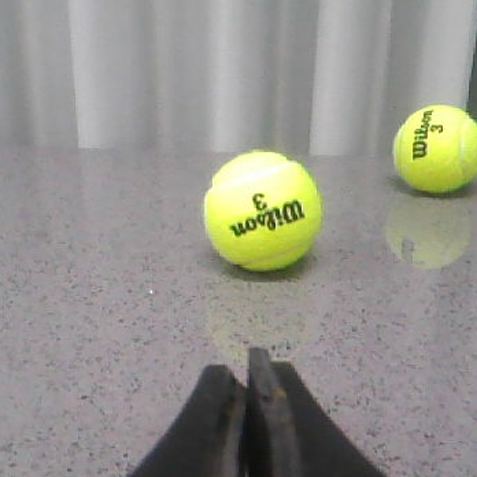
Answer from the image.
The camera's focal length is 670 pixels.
Q1. Teleop here, how wide is the ball @ (263, 211) so I can set the jaws?
A1. 7 cm

Q2. How far does the ball @ (263, 211) lie from the point of view of this shot?
A2. 36 cm

